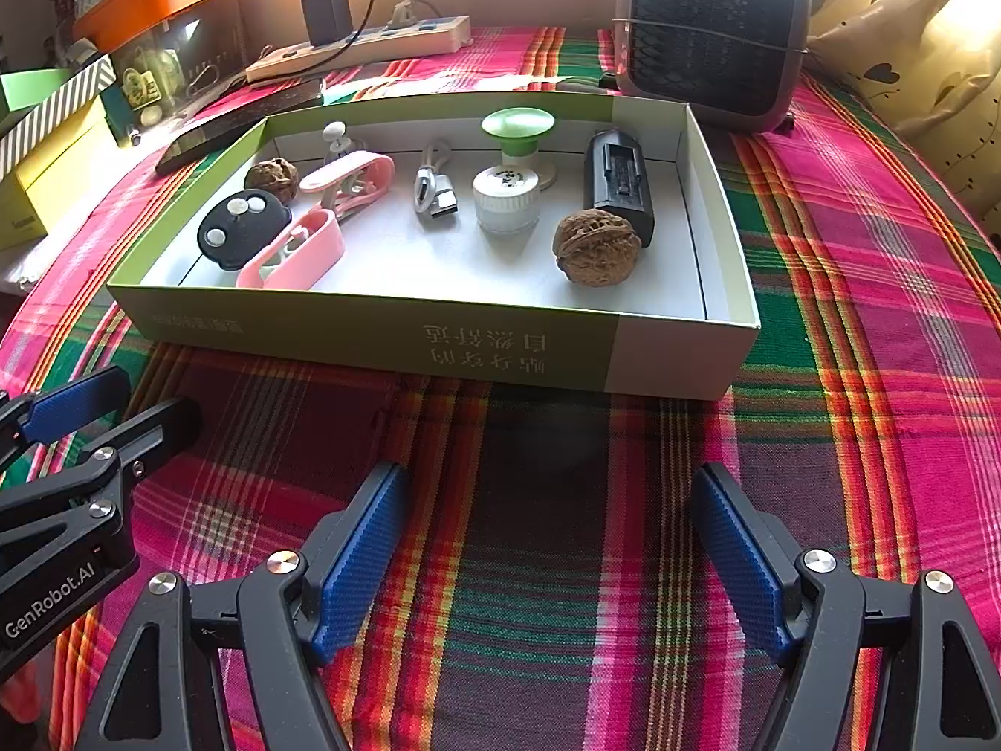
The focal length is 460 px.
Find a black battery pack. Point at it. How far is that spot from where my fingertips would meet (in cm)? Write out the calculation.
Where the fingertips would meet: pixel (550, 477), depth ≈ 12.9 cm
Black battery pack: pixel (619, 180), depth ≈ 17.0 cm
Forward = object depth - fingertip depth = 17.0 - 12.9 = 4.1 cm
Right of the fingertips ≈ 2.8 cm
Down from the fingertips ≈ -10.4 cm
Total distance = √(forward² + right² + down²) = √(4.1² + 2.8² + (-10.4)²) = 11.5 cm
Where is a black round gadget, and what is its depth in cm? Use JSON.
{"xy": [242, 228], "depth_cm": 16.4}
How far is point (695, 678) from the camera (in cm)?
8.8
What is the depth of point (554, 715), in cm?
8.3
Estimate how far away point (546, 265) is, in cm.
17.0
